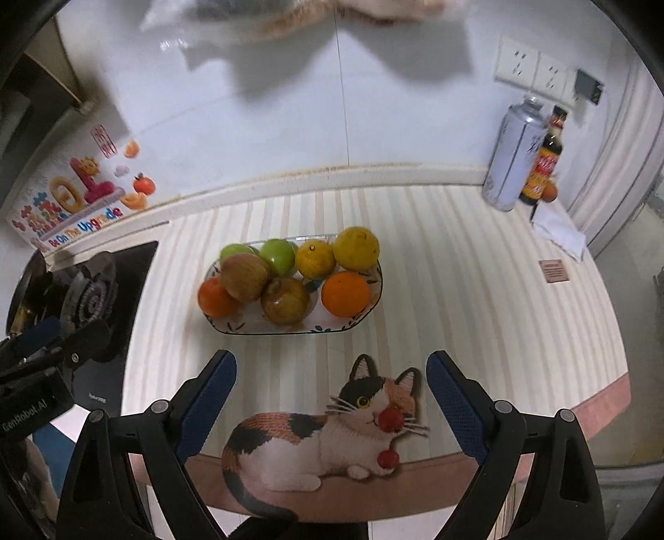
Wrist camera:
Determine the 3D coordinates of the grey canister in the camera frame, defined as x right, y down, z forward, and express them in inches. (12.4, -9.9, 10.5)
